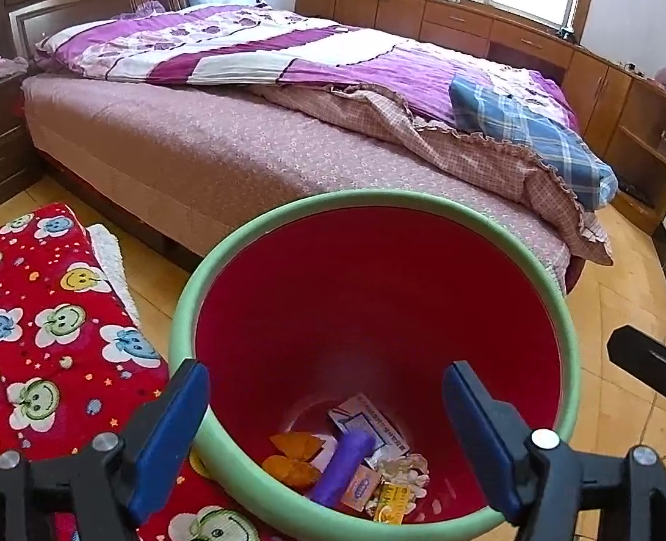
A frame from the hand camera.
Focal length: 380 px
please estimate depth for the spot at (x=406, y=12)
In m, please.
2.328
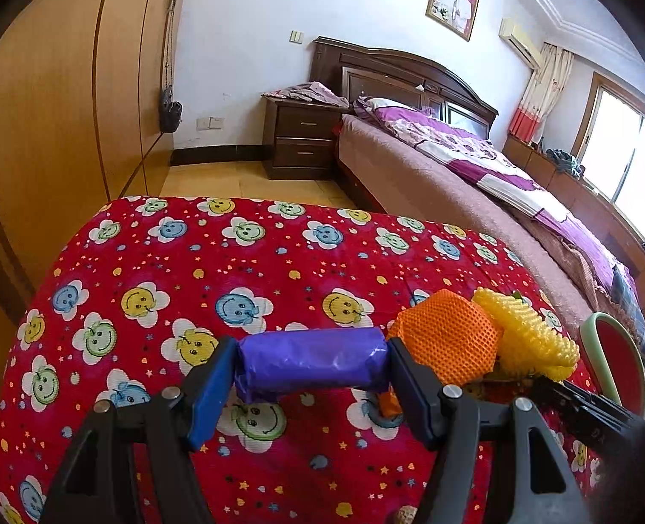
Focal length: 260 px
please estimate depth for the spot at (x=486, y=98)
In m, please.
1.965
